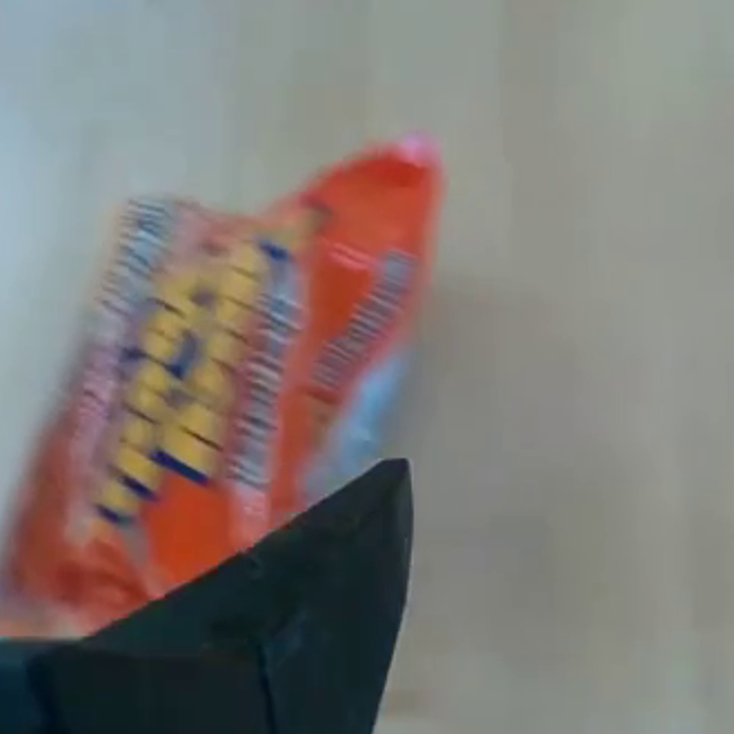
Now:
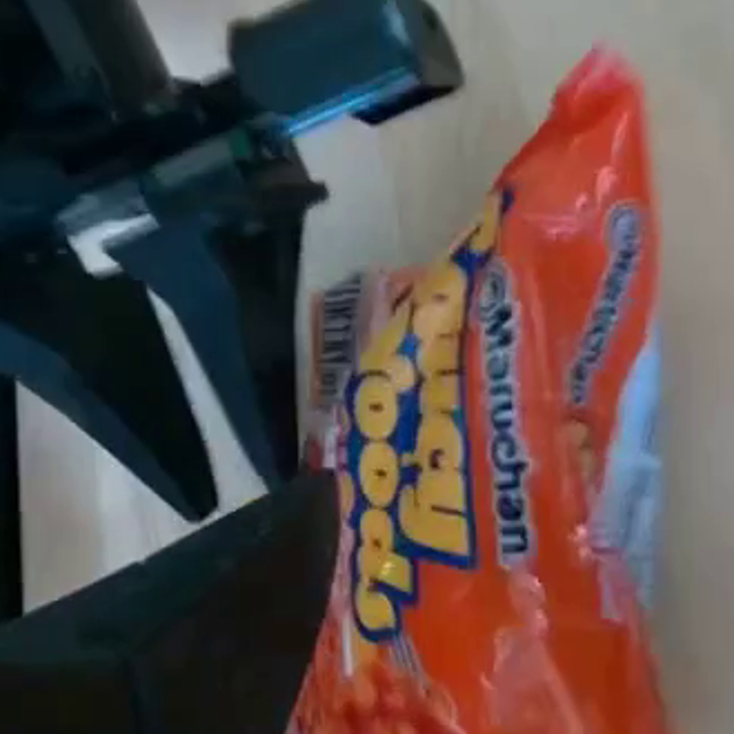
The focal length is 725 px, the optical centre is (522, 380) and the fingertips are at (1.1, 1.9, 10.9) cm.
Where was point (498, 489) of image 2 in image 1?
[243, 435]
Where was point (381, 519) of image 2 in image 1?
[146, 429]
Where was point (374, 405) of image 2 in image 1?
[161, 331]
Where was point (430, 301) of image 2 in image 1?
[233, 271]
